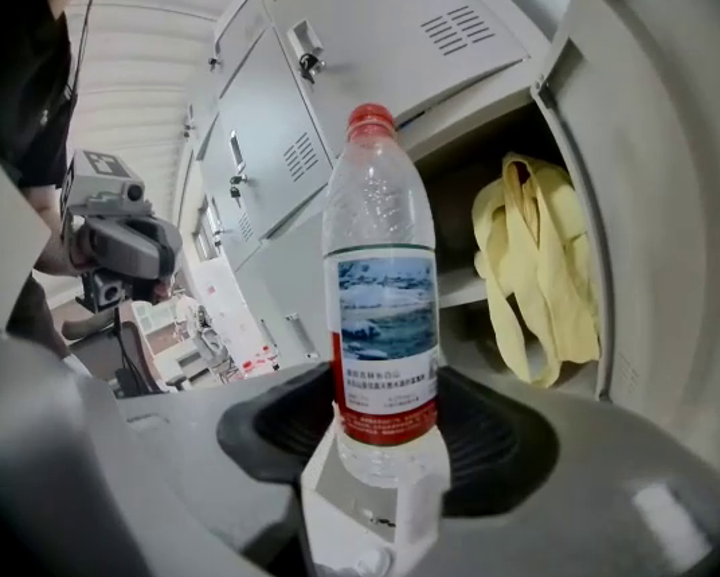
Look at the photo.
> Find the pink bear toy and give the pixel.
This image doesn't seem to have a pink bear toy in it.
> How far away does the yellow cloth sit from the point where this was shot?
Approximately 8.6 inches
